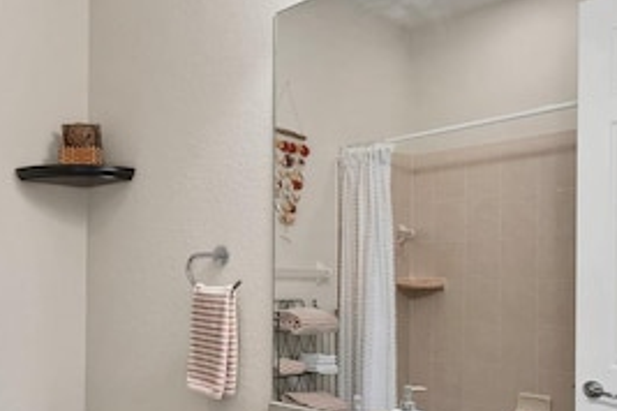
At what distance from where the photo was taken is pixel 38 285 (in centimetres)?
203

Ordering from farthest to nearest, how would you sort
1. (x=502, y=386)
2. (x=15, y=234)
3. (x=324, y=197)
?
(x=15, y=234) > (x=324, y=197) > (x=502, y=386)

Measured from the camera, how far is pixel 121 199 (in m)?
2.09

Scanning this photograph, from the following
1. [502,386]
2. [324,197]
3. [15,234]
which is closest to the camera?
[502,386]

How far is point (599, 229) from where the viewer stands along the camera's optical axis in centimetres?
128

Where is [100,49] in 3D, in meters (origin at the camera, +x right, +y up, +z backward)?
(-0.75, 0.55, -2.23)

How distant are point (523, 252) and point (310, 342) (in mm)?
541

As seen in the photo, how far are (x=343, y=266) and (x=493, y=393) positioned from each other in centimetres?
45

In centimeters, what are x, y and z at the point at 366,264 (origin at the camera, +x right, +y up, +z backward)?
(12, -15, -157)

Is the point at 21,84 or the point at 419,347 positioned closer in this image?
the point at 419,347

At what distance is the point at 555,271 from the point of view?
51.8 inches

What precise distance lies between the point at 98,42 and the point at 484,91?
141 cm

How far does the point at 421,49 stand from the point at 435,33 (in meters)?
0.04

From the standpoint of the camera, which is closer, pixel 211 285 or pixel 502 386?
pixel 502 386

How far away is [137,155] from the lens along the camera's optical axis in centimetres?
205

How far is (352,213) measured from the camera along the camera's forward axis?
160 cm

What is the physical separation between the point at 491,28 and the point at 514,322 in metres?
0.60

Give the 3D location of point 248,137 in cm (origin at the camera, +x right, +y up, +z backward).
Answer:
(-18, 18, -177)

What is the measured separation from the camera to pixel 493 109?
143 centimetres

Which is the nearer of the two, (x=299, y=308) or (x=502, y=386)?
(x=502, y=386)

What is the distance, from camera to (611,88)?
4.26ft

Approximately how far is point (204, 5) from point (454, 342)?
119cm

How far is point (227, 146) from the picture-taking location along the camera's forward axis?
182cm
